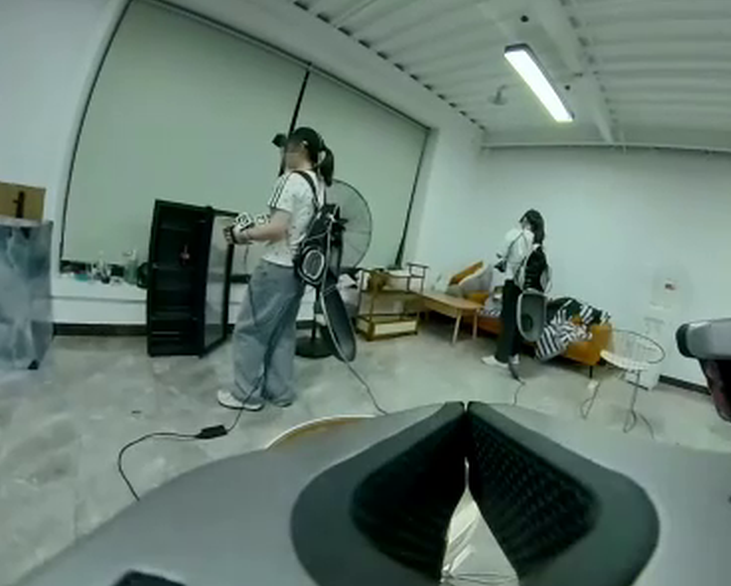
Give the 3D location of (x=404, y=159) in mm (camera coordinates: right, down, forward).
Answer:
(443, -1737, 3690)

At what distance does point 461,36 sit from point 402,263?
280.4 cm

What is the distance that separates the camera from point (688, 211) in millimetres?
1967

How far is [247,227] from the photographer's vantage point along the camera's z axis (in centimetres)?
160.6

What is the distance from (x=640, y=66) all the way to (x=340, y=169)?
3177mm

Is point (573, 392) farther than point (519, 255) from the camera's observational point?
No

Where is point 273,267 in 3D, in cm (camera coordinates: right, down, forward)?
(-48.4, -12.8, 161.8)

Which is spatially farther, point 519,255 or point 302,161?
point 519,255

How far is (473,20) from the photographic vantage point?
1.742 meters

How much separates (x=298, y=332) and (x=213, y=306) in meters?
0.929

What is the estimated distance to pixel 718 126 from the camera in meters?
1.395

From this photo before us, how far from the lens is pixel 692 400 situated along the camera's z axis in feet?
5.861

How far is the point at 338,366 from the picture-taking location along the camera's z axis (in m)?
2.522

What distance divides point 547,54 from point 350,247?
251.5 centimetres

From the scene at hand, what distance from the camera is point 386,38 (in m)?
2.379

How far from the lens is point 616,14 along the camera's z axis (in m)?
1.028

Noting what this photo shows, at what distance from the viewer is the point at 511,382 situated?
7.921 feet

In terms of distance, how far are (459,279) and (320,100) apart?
2712mm

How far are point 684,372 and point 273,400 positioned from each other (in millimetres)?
3911

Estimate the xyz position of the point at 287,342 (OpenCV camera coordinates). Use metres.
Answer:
(-0.466, 0.293, 1.846)
